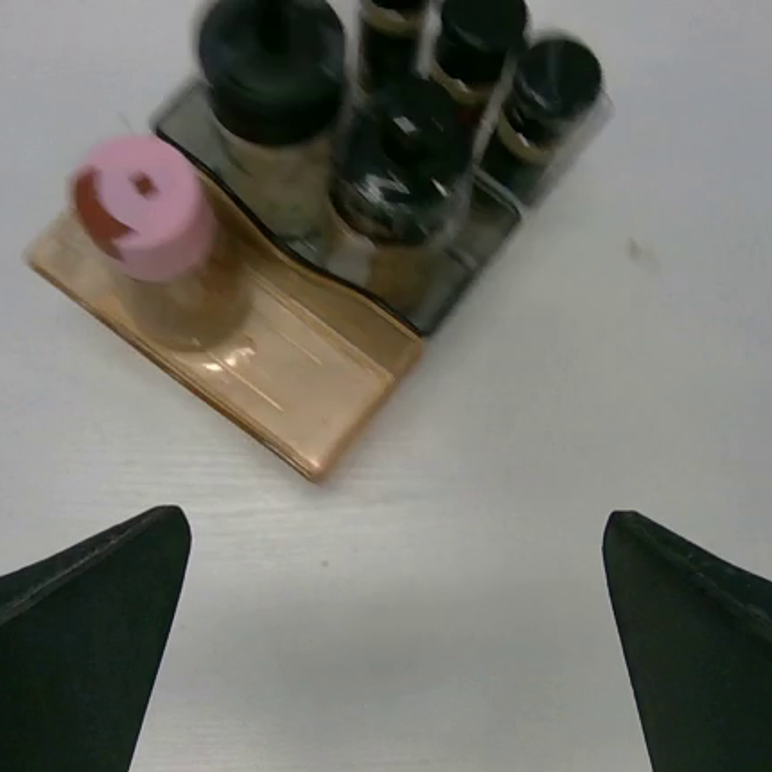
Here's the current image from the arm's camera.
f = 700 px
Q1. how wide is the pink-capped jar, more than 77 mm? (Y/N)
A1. N

